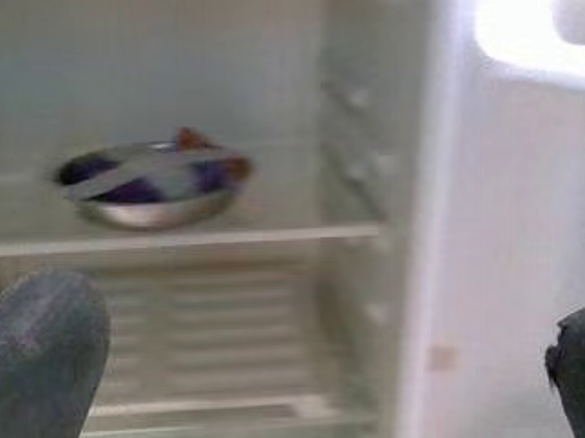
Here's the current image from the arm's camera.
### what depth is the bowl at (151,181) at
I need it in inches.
21.4

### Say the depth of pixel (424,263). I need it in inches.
13.5

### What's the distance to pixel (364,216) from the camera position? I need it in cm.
60.9

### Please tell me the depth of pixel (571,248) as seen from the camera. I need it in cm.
33.5

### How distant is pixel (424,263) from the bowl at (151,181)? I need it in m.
0.265

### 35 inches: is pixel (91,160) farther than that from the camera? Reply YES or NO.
NO

